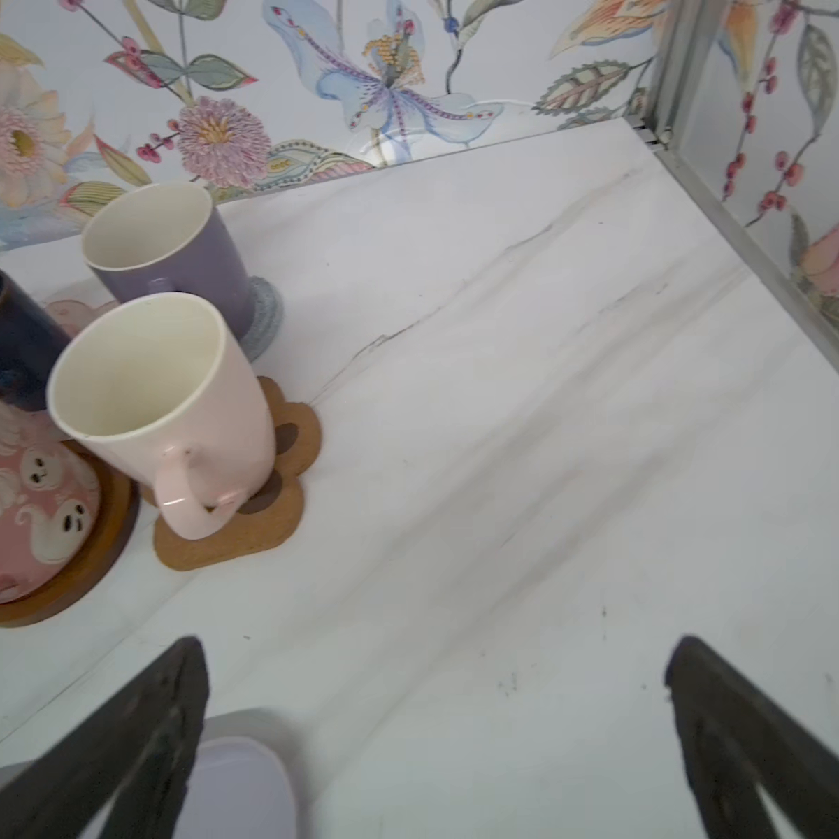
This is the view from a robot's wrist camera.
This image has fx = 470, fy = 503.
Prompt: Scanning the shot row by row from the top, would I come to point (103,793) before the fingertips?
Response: no

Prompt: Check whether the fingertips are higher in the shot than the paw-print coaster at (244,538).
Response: no

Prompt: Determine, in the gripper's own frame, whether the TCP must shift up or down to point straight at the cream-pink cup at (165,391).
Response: down

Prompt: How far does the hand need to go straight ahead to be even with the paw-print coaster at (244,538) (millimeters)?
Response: 151

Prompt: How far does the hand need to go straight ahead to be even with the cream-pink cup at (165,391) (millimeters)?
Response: 175

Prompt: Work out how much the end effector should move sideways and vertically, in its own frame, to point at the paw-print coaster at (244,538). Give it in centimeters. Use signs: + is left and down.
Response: [+10.8, +10.7]

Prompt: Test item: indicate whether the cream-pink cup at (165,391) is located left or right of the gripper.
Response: left

